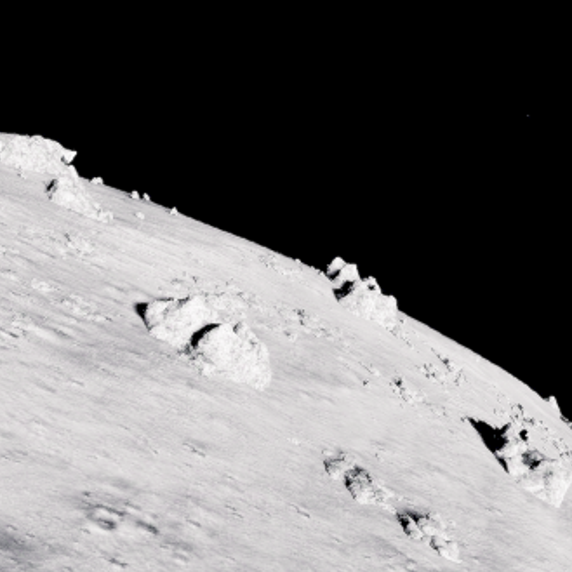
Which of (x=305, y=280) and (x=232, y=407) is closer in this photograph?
(x=232, y=407)

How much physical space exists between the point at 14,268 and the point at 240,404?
1279 centimetres

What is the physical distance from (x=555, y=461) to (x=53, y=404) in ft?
111

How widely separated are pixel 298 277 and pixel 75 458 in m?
38.6

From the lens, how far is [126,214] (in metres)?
47.3

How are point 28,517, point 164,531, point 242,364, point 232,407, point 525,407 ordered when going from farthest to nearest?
point 525,407 → point 242,364 → point 232,407 → point 164,531 → point 28,517

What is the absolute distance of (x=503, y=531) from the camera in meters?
27.4

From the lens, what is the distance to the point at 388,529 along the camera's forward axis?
21408 millimetres

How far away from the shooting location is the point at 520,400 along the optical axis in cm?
6360

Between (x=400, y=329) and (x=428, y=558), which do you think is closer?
(x=428, y=558)

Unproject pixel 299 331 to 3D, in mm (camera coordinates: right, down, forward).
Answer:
(1082, 3490, 40259)

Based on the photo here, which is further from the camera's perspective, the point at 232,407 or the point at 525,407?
the point at 525,407

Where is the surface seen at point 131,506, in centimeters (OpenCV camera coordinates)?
(-427, 619, 1514)

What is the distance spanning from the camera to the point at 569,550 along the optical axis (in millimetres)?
29823

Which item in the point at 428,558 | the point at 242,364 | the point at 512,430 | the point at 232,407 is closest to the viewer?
the point at 428,558

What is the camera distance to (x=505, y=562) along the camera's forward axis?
950 inches

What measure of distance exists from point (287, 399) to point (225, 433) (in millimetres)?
7190

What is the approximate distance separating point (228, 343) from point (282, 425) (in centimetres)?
487

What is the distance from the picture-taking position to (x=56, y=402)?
18.4m

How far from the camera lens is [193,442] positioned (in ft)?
66.5

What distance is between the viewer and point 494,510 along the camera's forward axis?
2937cm

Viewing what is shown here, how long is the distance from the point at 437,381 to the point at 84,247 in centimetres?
2963

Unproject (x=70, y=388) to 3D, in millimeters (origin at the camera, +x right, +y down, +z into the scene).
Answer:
(-7528, 3713, 19687)
